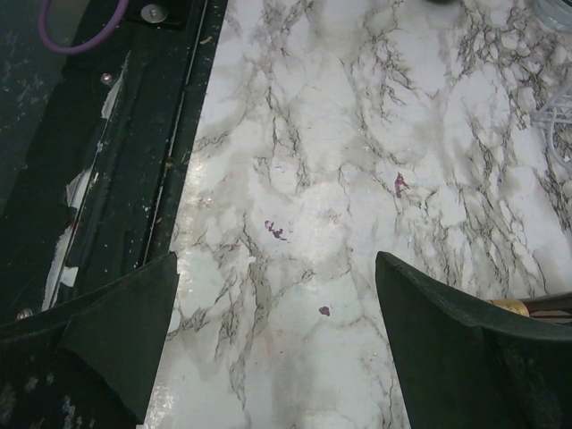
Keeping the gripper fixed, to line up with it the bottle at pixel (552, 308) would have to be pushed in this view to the left.
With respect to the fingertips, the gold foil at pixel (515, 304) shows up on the right side of the frame.
